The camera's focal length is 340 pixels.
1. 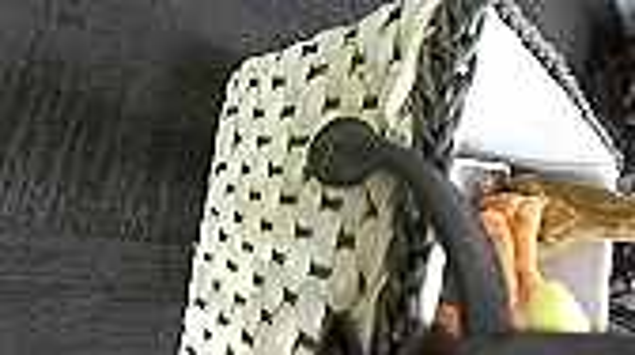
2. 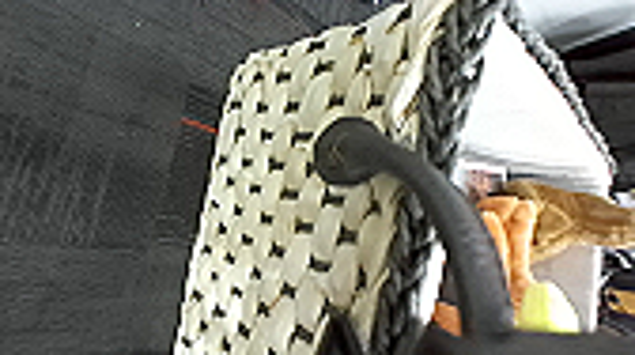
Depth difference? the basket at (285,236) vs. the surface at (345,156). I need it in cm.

Roughly 3.7 cm.

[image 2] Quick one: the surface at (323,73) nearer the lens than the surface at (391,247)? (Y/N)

N

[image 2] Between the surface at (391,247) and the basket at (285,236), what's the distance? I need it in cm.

Around 6.0 cm.

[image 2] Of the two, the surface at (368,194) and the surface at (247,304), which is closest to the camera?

Looks like the surface at (368,194).

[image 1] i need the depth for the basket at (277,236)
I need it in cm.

About 18.4 cm.

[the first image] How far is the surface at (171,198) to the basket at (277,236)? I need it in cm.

About 28.1 cm, straight-line.

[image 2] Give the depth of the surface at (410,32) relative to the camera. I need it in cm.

Around 12.6 cm.

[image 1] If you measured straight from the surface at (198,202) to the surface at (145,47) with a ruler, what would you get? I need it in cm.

roughly 19.3 cm

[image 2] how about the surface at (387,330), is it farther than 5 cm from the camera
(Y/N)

Y

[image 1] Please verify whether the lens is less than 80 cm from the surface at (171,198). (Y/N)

Y

